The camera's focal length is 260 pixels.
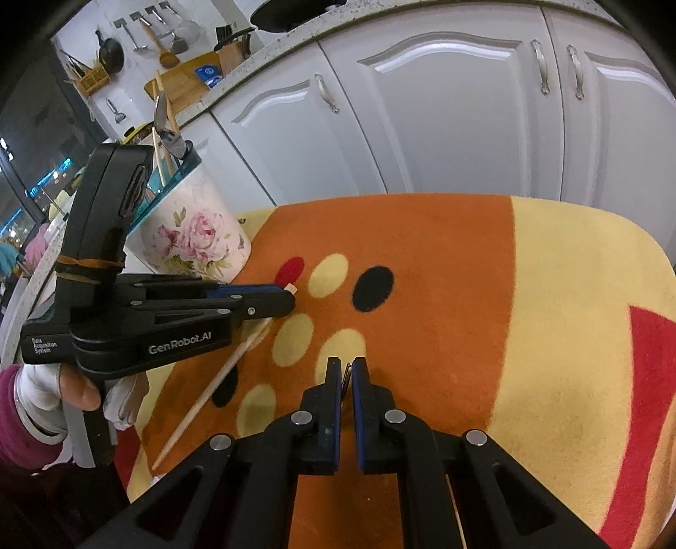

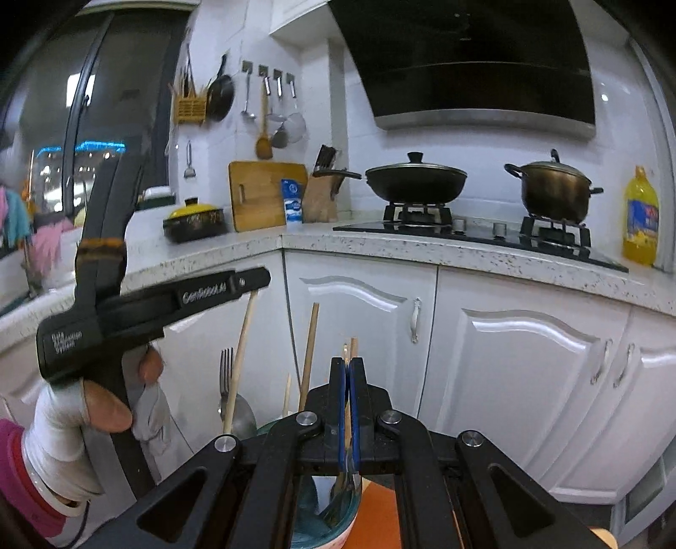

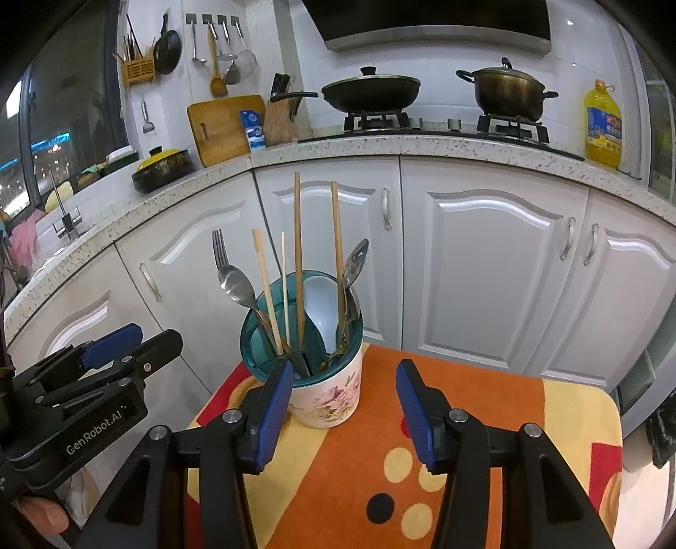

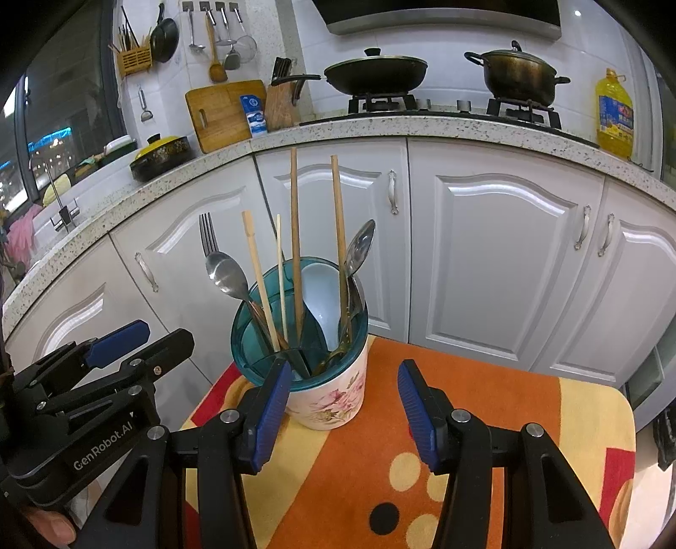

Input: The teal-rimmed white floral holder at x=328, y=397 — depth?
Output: Roughly 19 centimetres from the viewpoint.
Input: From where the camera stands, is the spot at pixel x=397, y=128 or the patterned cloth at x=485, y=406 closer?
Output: The patterned cloth at x=485, y=406 is nearer the lens.
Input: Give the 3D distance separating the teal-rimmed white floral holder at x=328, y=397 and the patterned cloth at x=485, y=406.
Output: Just about 18 centimetres.
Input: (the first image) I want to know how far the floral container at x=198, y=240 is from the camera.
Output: I'd estimate 21 centimetres.
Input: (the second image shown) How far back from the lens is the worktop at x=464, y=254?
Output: 43 centimetres from the camera.
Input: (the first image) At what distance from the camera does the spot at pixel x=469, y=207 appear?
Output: About 17 centimetres from the camera.
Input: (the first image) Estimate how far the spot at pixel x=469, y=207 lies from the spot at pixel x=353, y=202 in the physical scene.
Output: Best guess: 11 centimetres.
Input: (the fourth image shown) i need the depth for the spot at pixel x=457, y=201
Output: I'd estimate 49 centimetres.
